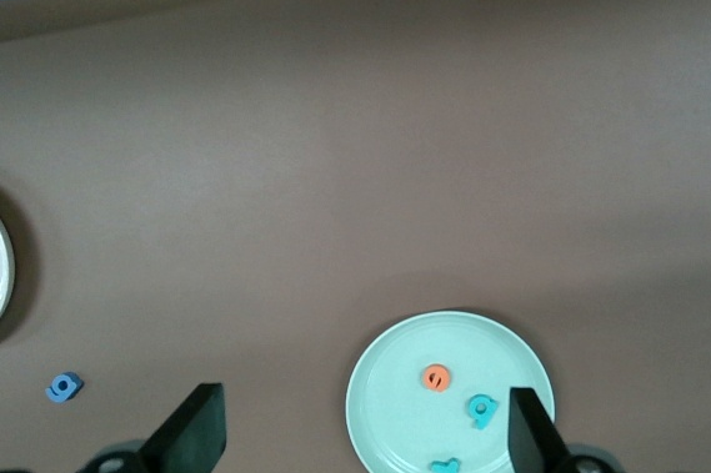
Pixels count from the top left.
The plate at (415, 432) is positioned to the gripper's right.
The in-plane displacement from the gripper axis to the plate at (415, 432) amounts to 2.6 centimetres right and 18.8 centimetres down.
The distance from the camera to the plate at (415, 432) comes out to 48.4 centimetres.
